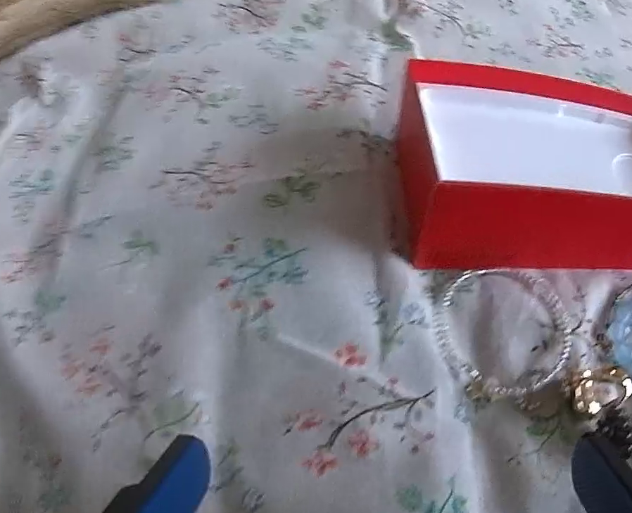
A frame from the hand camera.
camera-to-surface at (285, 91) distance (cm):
26.7
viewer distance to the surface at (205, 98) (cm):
27.1
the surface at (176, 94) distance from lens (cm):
27.9
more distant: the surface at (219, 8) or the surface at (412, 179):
surface at (219, 8)
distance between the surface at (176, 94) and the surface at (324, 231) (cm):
16.4
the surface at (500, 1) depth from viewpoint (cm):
32.1
